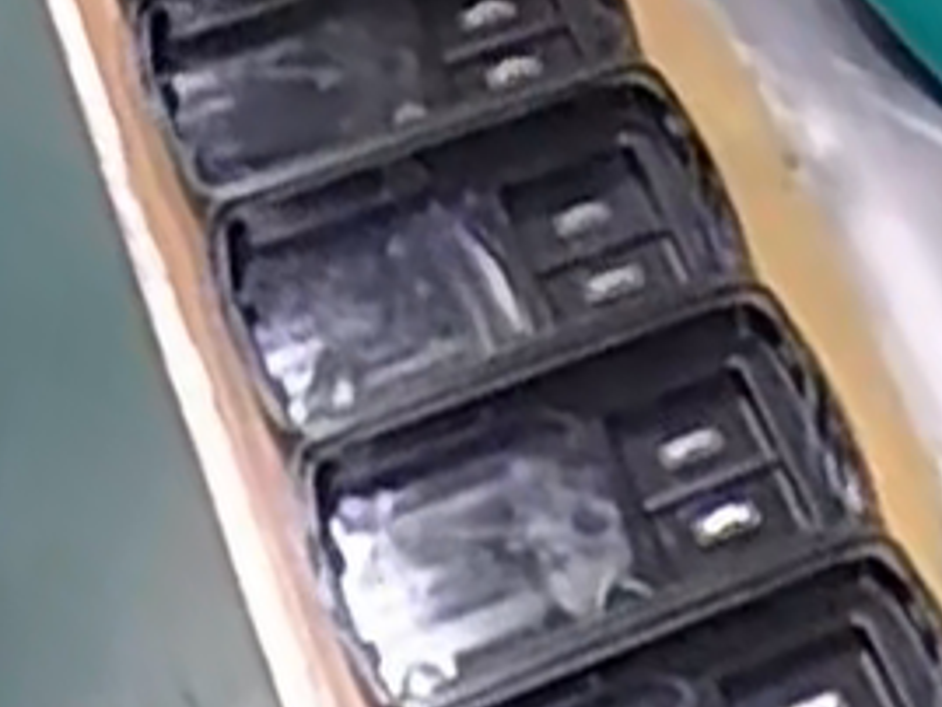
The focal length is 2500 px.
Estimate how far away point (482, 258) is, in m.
0.347
